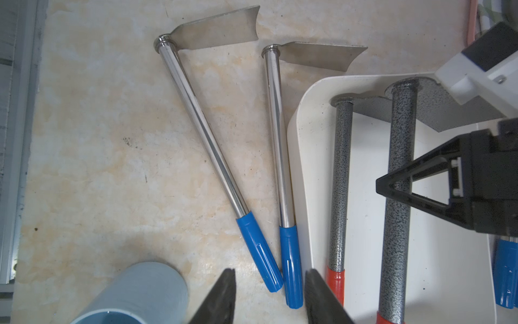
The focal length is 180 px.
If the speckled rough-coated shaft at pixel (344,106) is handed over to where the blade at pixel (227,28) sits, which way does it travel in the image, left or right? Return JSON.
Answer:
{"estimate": "left"}
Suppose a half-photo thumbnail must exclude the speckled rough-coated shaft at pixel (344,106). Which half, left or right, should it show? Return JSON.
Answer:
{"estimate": "left"}
